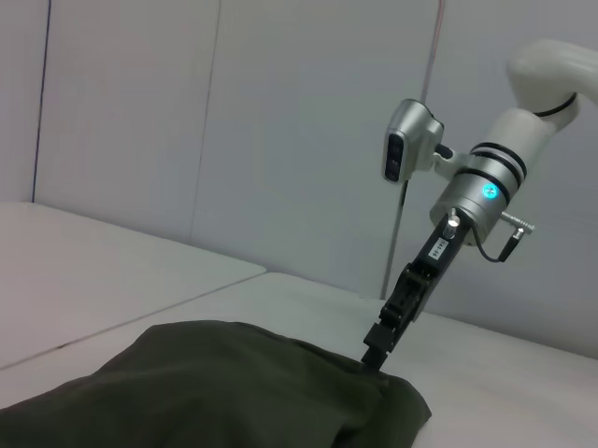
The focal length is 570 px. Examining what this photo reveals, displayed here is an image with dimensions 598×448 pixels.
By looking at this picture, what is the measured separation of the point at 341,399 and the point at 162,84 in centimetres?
74.6

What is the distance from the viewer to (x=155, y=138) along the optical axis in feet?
3.522

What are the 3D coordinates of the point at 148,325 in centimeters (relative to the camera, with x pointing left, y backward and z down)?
(16.4, -65.2, 11.1)

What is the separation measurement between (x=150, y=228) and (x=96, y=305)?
0.431 meters

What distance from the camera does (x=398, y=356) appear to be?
686mm

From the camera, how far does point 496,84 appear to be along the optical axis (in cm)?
82.8

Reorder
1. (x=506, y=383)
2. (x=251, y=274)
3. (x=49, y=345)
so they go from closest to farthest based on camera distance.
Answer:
(x=49, y=345)
(x=506, y=383)
(x=251, y=274)

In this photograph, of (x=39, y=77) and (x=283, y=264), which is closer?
(x=283, y=264)

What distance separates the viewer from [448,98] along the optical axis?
855 mm

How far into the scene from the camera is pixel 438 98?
86.0cm

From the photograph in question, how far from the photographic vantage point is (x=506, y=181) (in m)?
0.562

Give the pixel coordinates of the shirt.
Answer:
(225, 386)

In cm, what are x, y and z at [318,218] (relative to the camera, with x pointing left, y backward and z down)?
(-4.4, -96.0, -1.5)

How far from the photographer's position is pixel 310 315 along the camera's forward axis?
2.579ft

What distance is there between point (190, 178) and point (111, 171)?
180 millimetres

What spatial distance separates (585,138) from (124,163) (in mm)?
794

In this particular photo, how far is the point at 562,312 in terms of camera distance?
81.5cm

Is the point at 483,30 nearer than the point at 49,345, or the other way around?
the point at 49,345
